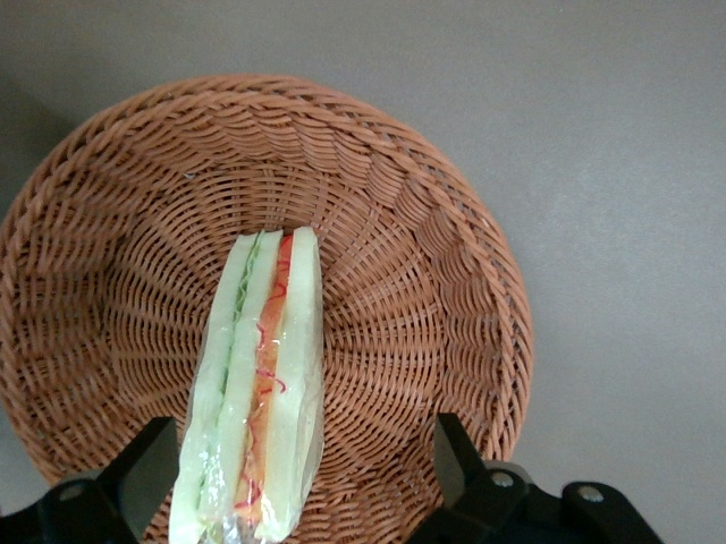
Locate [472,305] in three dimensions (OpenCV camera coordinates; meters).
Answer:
(0.057, 0.015, 0.235)

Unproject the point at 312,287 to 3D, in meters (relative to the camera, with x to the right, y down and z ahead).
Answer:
(-0.027, 0.005, 0.219)

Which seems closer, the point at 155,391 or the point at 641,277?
the point at 641,277

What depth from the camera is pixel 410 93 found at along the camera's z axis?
250mm

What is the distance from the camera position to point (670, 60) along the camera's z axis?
0.24m

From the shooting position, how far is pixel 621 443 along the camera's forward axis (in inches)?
11.29

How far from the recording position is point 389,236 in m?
0.25

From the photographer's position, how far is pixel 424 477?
0.866 ft

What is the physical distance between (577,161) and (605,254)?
0.06 m

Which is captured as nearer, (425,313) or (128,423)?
(425,313)

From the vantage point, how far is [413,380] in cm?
27.0

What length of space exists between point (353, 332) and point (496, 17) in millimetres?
194

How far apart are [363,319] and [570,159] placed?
151 millimetres

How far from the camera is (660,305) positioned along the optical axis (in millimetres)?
266

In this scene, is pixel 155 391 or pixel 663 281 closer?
pixel 663 281

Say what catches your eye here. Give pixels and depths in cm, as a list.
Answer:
- round wicker basket (431,228): 23.1 cm
- plain grey-brown tabletop (613,115): 24.6 cm

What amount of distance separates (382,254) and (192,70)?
0.15m

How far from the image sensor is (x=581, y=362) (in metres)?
0.28
